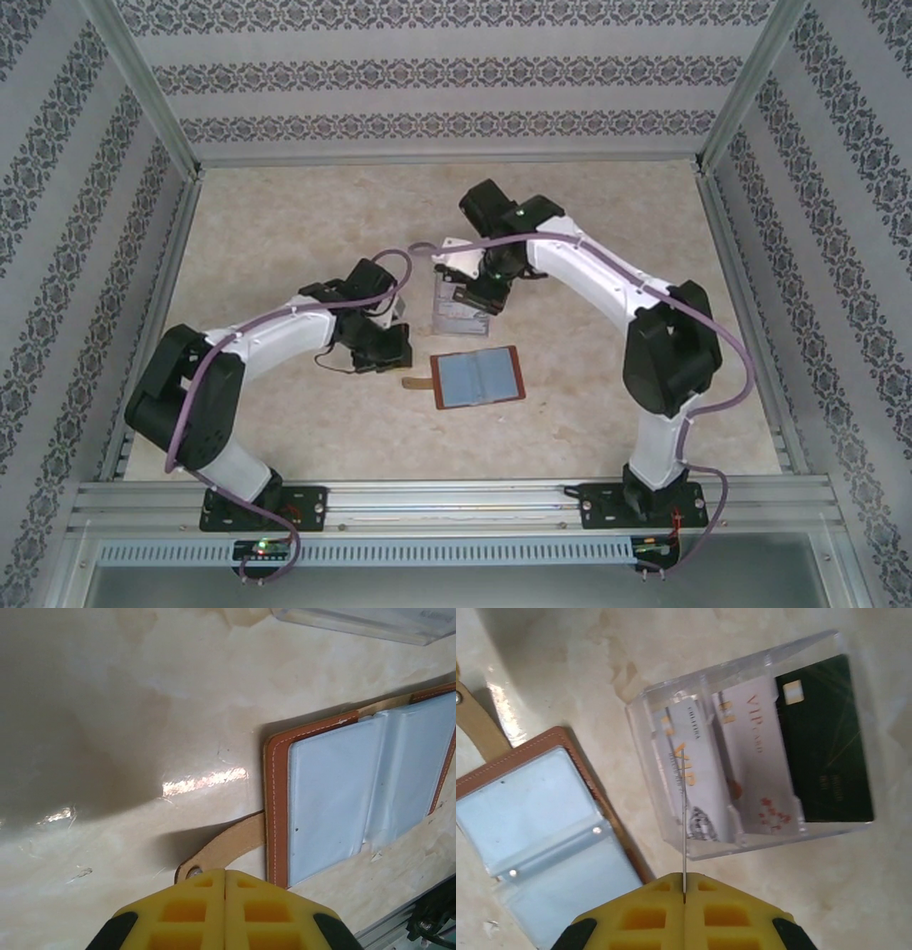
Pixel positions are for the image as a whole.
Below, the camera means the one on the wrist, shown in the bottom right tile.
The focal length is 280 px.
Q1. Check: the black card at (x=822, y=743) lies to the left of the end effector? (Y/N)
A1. N

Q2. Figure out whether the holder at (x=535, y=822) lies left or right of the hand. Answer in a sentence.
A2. To line up with the holder at (x=535, y=822), the gripper must shift left.

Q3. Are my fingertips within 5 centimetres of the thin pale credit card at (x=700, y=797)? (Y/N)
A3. N

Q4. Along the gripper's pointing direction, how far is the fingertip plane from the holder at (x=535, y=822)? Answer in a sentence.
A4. In the gripper's forward direction, the gap from the tips to the holder at (x=535, y=822) measures 9.6 centimetres.

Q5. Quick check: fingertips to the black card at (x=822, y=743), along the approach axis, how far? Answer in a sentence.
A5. Only counting the approach direction, the black card at (x=822, y=743) is forward of the fingertip plane by 7.2 centimetres.

